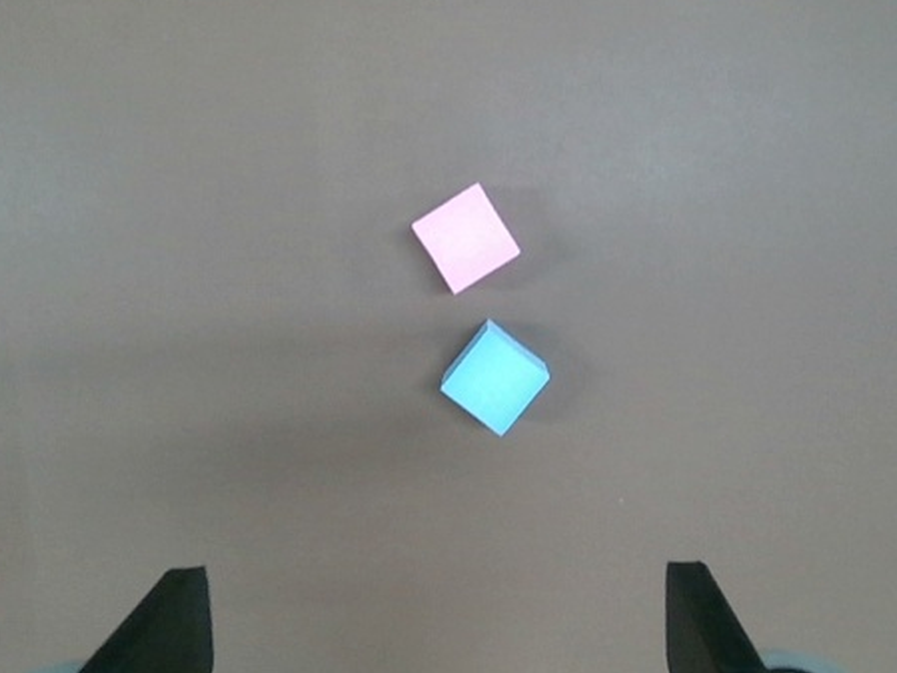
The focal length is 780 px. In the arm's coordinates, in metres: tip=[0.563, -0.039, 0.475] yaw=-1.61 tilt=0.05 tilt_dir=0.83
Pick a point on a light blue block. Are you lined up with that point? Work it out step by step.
Light blue block: pixel (496, 374)
Where the gripper would land: (491, 323)
Gap right in the image ≈ 0.003 m
Gap up in the image ≈ -0.036 m
Image right, in the arm's axes = (cos(yaw), sin(yaw)) = (cos(-1.61), sin(-1.61)) = (-0.039, -0.999)
Image up, in the arm's axes = (-sin(yaw), cos(yaw)) = (0.999, -0.039)
Move = gap right · image right + gap up · image up = 0.003 · (-0.039, -0.999) + (-0.036) · (0.999, -0.039) = (-0.036, -0.002) m
Goal = tip + move = (0.563, -0.039) + (-0.036, -0.002) = (0.527, -0.041) m
Distance to move = √((-0.036)² + (-0.002)²) = 0.036 m
Lined up (within 0.02 m)? 0.036 ≥ 0.02, so no
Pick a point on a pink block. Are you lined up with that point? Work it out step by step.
Pink block: pixel (466, 238)
Where the gripper would land: (491, 323)
Gap right in the image ≈ -0.017 m
Gap up in the image ≈ 0.067 m
Image right, in the arm's axes = (cos(yaw), sin(yaw)) = (cos(-1.61), sin(-1.61)) = (-0.039, -0.999)
Image up, in the arm's axes = (-sin(yaw), cos(yaw)) = (0.999, -0.039)
Move = gap right · image right + gap up · image up = -0.017 · (-0.039, -0.999) + 0.067 · (0.999, -0.039) = (0.068, 0.014) m
Goal = tip + move = (0.563, -0.039) + (0.068, 0.014) = (0.631, -0.025) m
Distance to move = √(0.068² + 0.014²) = 0.069 m
Lined up (within 0.02 m)? 0.069 ≥ 0.02, so no
